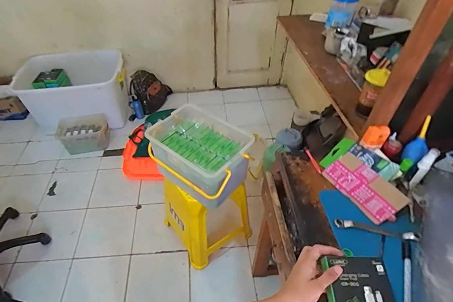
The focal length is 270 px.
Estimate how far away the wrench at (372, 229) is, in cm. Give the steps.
Edges: (333, 222), (420, 238)
Actual size across the view ≈ 18.7 cm
Size in the image = sqrt((420 - 333)^2 + (238 - 222)^2) = 88 px
Depth = focal length * actual size / size in the image = 270 * 18.7 / 88 = 57.4 cm
